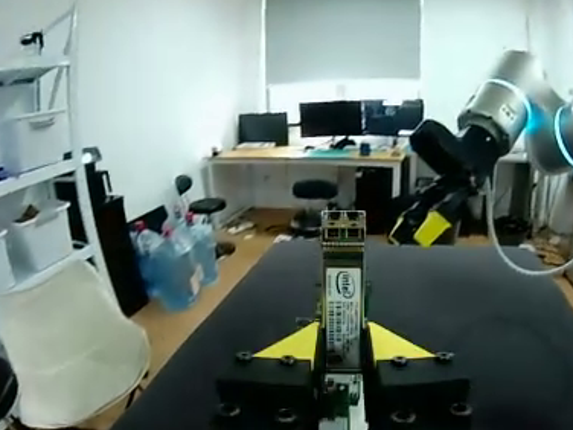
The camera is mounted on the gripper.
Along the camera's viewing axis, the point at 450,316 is 19.1 inches out.
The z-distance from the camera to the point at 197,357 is 18.1 inches.
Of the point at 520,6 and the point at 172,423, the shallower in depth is the point at 172,423.
